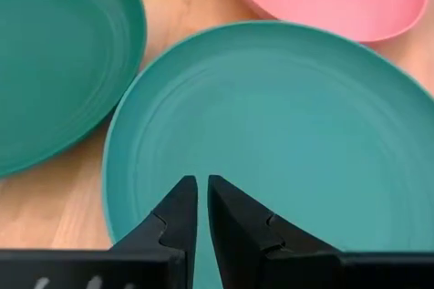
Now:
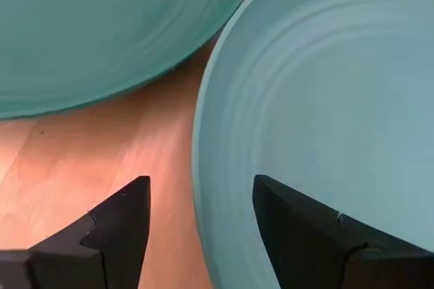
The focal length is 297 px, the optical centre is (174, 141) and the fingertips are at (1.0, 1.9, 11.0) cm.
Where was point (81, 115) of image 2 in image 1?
[37, 170]
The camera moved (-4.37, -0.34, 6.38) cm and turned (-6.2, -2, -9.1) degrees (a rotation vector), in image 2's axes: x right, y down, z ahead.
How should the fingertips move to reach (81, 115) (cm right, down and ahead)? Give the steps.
Same point in image 1: (37, 170)
Lens distortion: small
With the camera's turn undone = (37, 170) rotated by (6.2, 2, 9.1) degrees = (49, 117)
Parallax in x = 49 - 81 = -32 px
Pixels from centre = 49 - 174 = -125 px
Depth = (focal length · move right - pixels from centre · move ahead) / parallax = (297 · (-4.37) - (-125) · 6.38) / (-32) = (-1297.89 - (-797.5)) / (-32) = -500.39 / (-32) = 15.6 cm
Right of the camera = (x - centre x) · depth / focal length = (81 - 174) · 15.6 / 297 = -4.9 cm
Down from the camera = (y - centre y) · depth / focal length = (115 - 141) · 15.6 / 297 = -1.4 cm
From the fingertips = (right, down, depth) - fingertips = (-4.9, -1.4, 15.6) - (1.0, 1.9, 11.0) = (-5.9, -3.3, 4.6) cm
Between the fingers? no
